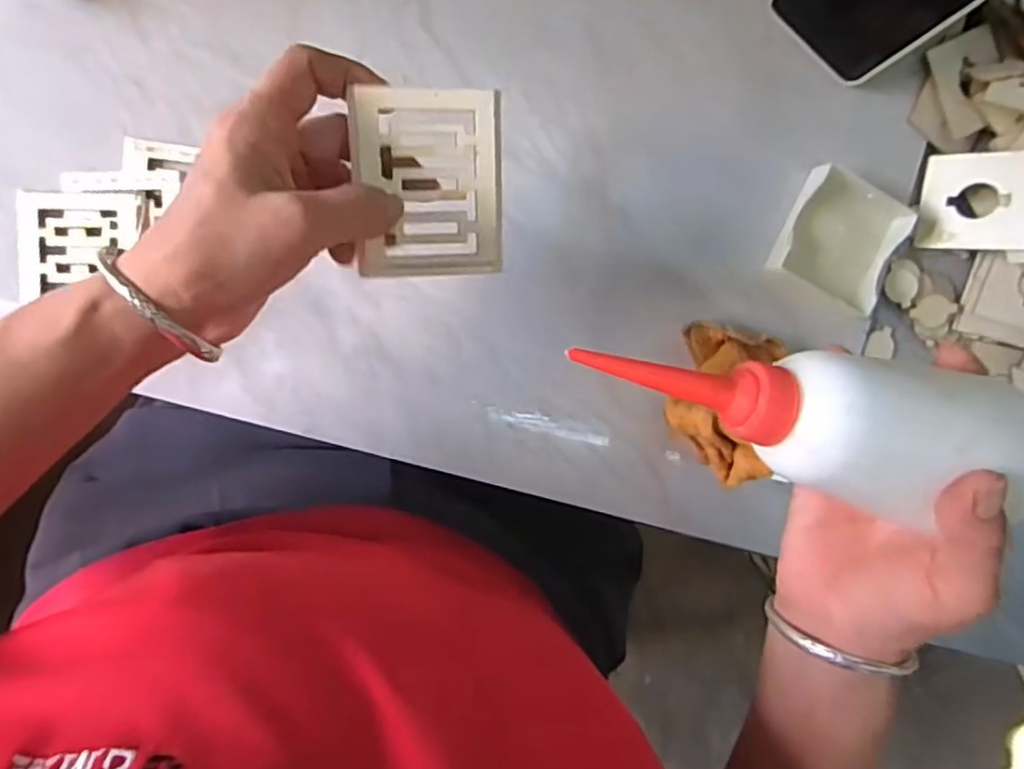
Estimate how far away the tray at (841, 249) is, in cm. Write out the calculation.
Edges: (868, 182), (815, 288)
Real size ≈ 7.6 cm
Size in the image = √((868 − 815)² + (288 − 182)²) = 119 px
Focal length ≈ 660 px
Distance = focal length × real size / size in the image = 660 × 7.6 / 119 = 42.2 cm
